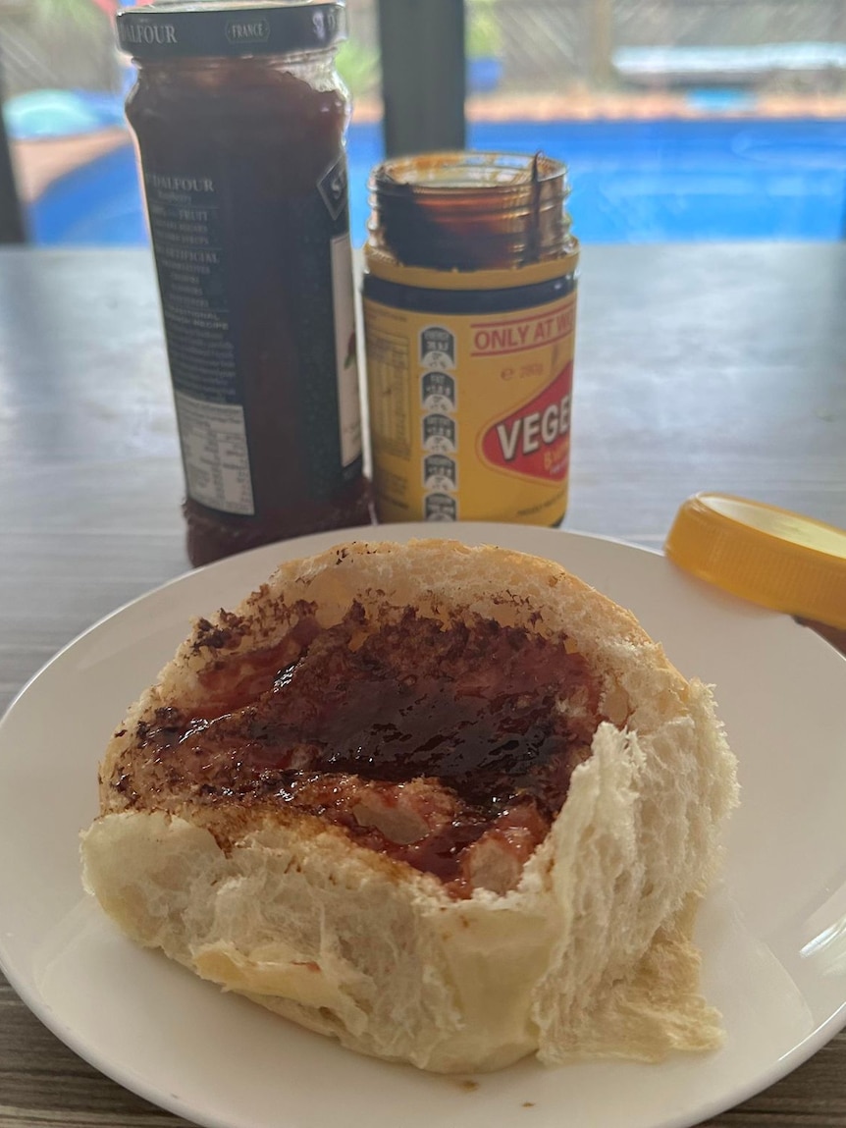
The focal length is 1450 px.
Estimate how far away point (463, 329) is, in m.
0.381
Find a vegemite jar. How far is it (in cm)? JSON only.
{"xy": [471, 335], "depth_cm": 38.2}
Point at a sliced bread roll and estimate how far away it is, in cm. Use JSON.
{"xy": [425, 811], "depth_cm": 29.4}
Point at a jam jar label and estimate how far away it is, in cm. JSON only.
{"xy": [259, 334], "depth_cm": 38.5}
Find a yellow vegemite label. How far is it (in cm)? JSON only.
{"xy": [470, 411], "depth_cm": 39.2}
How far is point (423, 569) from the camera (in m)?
0.341
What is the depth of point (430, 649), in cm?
33.1
